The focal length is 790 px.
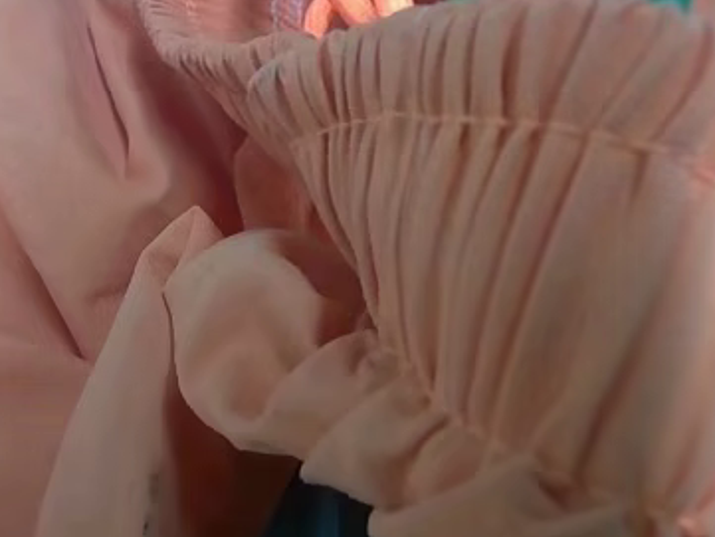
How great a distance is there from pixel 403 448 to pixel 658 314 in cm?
2.6

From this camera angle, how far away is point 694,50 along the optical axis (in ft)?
0.209

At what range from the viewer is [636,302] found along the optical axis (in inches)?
2.76

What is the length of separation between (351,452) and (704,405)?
3.2cm

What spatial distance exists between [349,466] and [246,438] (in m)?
0.010

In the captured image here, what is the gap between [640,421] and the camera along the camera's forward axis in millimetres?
71

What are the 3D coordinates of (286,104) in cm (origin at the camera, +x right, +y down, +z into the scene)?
(-0.6, -1.5, 7.1)

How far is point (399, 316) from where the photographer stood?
0.216 feet

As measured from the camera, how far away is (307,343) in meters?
0.072

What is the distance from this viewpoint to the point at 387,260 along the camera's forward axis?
65 millimetres

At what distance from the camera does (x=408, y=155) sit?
0.064 m

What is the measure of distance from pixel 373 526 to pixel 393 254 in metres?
0.023

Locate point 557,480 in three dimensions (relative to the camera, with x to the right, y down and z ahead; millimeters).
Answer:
(19, 20, 73)

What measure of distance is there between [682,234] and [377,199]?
2.7 cm

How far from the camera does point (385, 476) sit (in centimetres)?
6.6

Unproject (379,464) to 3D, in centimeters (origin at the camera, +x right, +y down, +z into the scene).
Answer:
(0.2, 1.7, 6.6)

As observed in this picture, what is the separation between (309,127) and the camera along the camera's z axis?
70 mm
